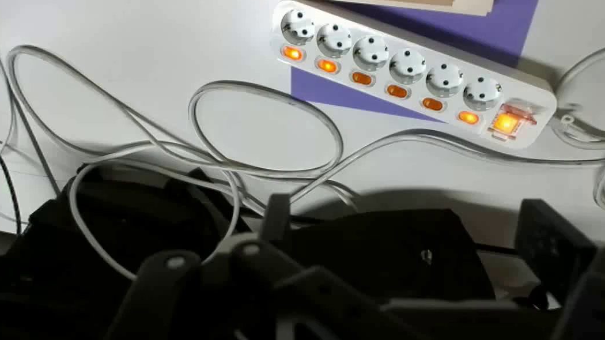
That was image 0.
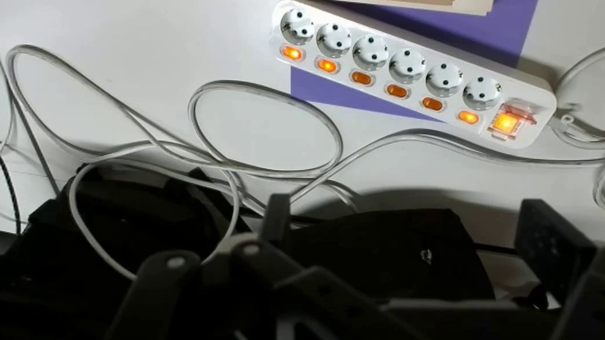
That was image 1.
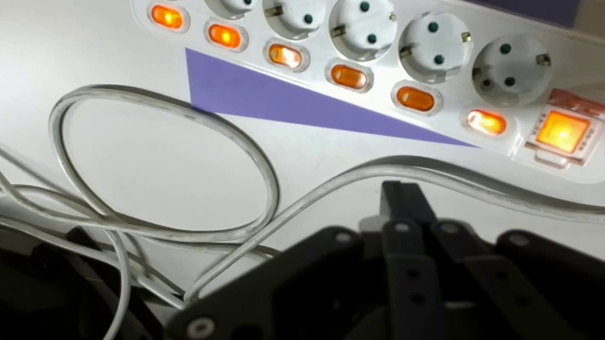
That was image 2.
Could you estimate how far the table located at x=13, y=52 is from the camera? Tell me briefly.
It's about 38.4 cm away.

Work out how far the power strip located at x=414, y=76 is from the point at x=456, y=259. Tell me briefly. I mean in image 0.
It's about 23.8 cm.

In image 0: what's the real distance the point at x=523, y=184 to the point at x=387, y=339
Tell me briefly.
Around 52.5 cm, point to point.

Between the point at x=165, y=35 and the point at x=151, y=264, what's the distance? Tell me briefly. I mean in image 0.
It's about 51.1 cm.

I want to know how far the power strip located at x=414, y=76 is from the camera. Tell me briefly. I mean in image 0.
Around 46.4 cm.

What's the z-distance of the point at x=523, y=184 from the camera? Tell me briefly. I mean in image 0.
About 52.6 cm.

